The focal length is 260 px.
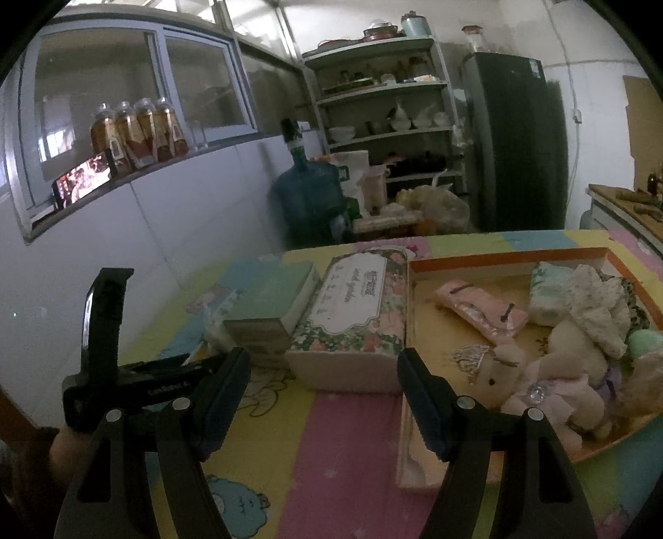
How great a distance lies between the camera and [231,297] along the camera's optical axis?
27.1 centimetres

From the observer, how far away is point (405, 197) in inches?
50.38

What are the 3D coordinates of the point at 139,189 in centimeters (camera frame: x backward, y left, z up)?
(-39.9, 38.6, 19.5)

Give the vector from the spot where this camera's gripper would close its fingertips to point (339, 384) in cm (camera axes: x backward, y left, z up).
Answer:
(-5.5, -0.9, -4.1)

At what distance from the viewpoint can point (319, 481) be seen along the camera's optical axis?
0.135 metres

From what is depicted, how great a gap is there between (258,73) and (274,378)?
1566 mm

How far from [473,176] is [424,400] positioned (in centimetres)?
208.5

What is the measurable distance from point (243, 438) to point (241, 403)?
0.125ft

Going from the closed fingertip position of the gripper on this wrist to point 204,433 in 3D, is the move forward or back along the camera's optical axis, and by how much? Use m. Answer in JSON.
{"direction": "back", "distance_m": 0.068}

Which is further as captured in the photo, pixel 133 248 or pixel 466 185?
pixel 466 185

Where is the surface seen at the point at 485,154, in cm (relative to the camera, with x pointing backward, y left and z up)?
(-138.7, -113.6, 91.4)

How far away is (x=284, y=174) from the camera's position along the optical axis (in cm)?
92.5

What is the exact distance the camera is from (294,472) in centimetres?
14.4

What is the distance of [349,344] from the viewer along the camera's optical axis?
163 mm

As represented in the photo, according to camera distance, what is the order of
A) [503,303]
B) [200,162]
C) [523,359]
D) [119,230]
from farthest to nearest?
1. [200,162]
2. [119,230]
3. [503,303]
4. [523,359]

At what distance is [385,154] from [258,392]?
77.70 inches

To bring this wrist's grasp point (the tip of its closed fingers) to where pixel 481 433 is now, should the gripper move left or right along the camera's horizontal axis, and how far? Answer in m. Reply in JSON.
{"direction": "right", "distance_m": 0.045}

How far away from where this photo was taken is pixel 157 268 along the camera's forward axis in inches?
17.72

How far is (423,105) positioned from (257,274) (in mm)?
1905

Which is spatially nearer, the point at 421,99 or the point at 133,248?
the point at 133,248

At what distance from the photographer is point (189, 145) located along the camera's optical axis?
1.746 feet

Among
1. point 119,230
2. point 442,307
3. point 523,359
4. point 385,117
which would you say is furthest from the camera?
point 385,117

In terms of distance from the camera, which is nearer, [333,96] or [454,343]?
[454,343]

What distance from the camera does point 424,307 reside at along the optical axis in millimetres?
247

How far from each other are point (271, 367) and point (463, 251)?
0.948 ft

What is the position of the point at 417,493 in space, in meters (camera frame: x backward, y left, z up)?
(-0.109, -0.056, -0.128)

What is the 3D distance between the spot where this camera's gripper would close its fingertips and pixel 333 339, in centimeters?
4.1
